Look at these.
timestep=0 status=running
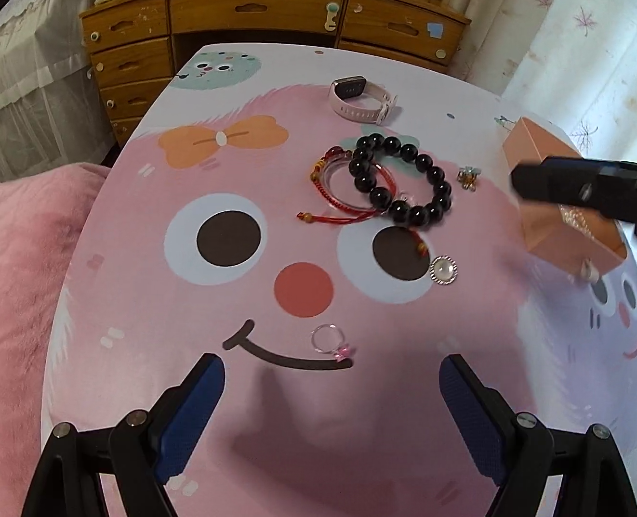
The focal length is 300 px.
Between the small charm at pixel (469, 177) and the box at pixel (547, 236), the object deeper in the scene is the small charm.
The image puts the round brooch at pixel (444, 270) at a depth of 18.8 cm.
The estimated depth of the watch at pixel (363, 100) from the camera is 28.2 cm.
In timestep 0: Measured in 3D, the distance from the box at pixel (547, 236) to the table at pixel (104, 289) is 32.7 cm.
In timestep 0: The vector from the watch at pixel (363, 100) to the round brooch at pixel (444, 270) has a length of 20.3 cm.
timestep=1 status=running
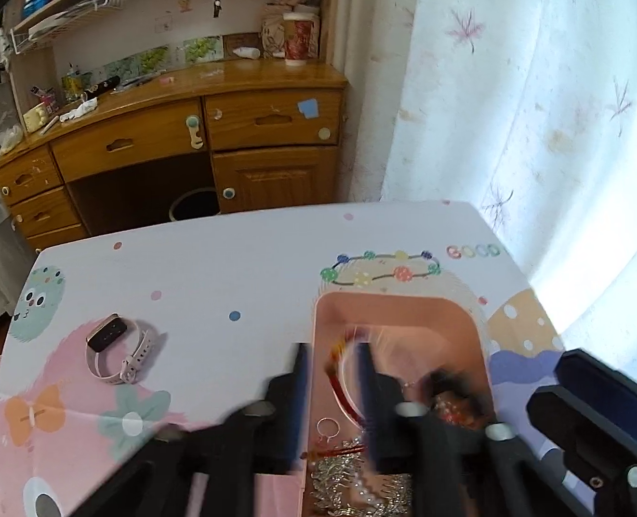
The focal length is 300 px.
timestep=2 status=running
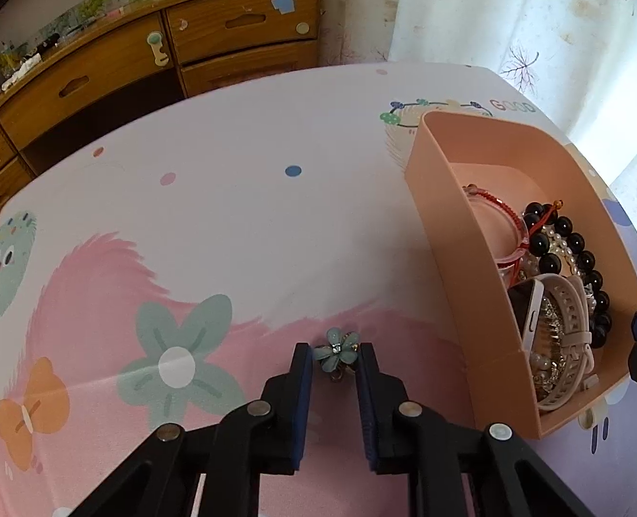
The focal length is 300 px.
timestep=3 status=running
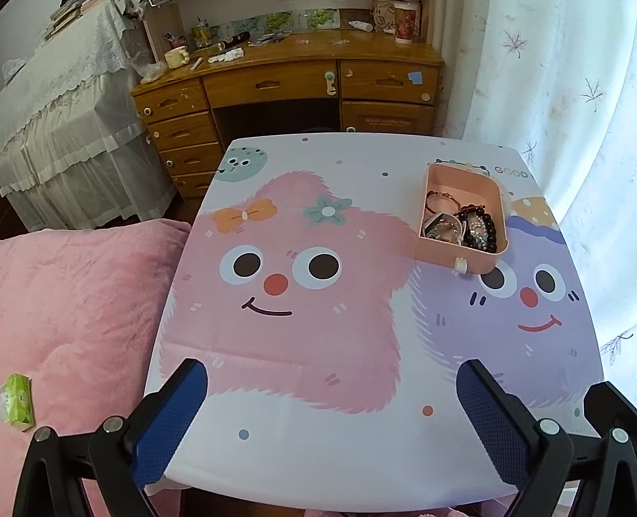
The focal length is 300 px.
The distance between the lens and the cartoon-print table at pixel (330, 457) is 27.0 cm.
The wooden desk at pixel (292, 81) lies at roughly 88.9 cm from the camera.
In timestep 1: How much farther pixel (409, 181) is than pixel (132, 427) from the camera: 27.0 cm.
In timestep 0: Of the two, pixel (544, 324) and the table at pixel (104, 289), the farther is pixel (544, 324).
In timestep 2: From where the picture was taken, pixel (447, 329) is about 13.8 cm away.
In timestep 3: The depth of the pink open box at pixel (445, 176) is 46.7 cm.
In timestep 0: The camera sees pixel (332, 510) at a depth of 11.0 cm.
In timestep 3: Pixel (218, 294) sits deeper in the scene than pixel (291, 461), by 13.1 cm.
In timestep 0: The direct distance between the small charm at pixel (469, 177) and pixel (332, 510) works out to 26.6 cm.
